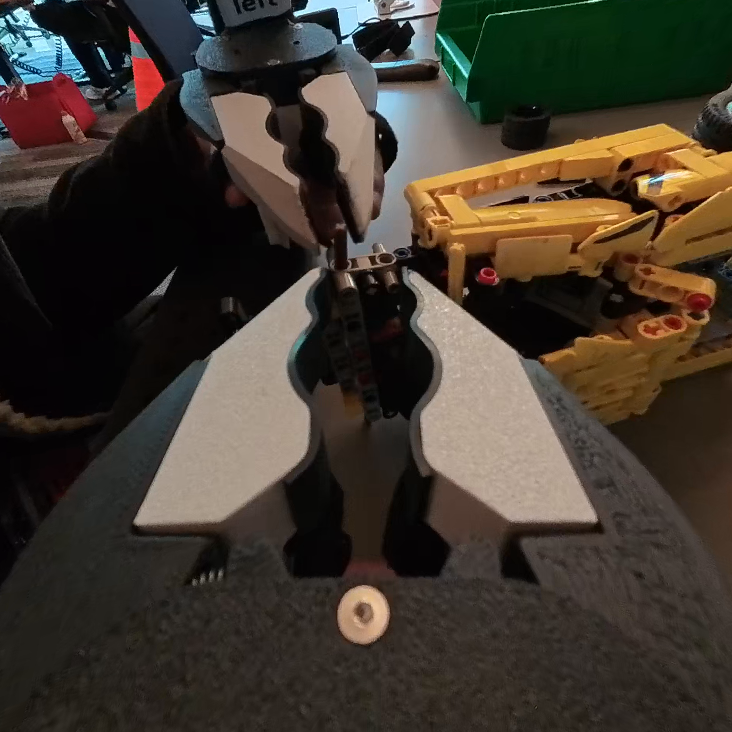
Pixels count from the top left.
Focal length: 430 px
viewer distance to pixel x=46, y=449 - 30.4 centimetres.
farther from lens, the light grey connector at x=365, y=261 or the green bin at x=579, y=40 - The green bin.
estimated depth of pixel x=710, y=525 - 17.9 centimetres.
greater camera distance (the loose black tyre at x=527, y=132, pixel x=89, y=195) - The loose black tyre at x=527, y=132.
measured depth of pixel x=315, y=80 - 19.1 centimetres.
